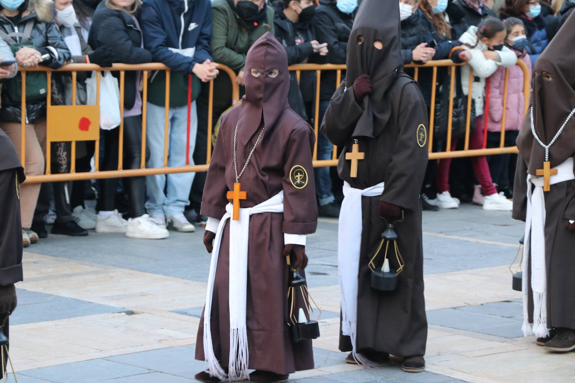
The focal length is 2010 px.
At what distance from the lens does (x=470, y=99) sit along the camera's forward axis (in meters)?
23.0

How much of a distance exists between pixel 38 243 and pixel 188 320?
5.01 metres

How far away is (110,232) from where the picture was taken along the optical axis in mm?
19328

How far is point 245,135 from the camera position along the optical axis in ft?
35.3

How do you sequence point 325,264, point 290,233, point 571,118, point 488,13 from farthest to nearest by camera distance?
point 488,13, point 325,264, point 571,118, point 290,233

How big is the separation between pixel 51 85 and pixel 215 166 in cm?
701

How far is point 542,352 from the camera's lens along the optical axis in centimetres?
1238

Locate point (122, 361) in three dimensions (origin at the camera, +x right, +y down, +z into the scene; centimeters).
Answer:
(-92, 95, 1123)

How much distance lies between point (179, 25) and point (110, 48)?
46.3 inches

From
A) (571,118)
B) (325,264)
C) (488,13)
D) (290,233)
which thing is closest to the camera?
(290,233)

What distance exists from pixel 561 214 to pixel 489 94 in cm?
1090

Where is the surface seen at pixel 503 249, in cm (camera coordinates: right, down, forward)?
(205, 55, 1908)

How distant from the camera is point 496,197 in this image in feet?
77.0

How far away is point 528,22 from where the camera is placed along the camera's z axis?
2512 centimetres

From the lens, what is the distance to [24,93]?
17.2 meters

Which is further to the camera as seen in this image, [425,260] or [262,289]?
[425,260]

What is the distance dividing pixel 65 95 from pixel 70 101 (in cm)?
7

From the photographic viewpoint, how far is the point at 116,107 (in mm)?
18562

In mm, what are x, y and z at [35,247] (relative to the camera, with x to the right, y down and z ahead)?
(-2218, 492, 17687)

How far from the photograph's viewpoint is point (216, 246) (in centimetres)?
1091

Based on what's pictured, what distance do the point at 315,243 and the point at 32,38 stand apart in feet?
11.3

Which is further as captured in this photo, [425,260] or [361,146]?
[425,260]

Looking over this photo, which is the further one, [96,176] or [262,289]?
[96,176]
